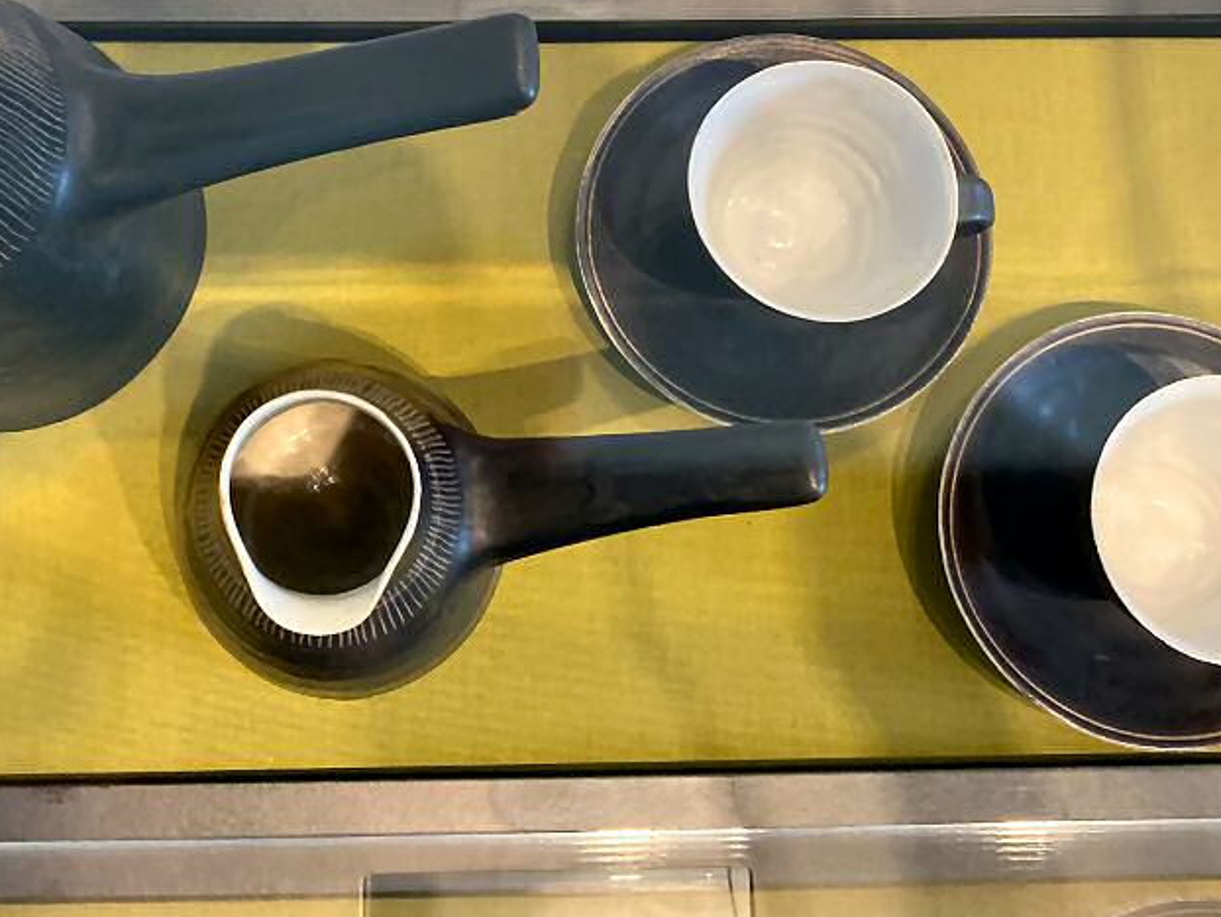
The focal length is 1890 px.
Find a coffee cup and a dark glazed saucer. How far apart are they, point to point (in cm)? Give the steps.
Coffee cup: at (831, 189), depth ≈ 59.7 cm
Dark glazed saucer: at (1057, 556), depth ≈ 57.5 cm
Difference in the image plane ≈ 13.1 cm
Depth difference = 59.7 − 57.5 = 2.2 cm
Distance = √(difference in the image plane² + depth difference²) = √(13.1² + 2.2²) = 13.3 cm
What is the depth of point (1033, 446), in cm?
58.7
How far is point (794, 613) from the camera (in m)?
0.60
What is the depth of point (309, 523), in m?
0.56
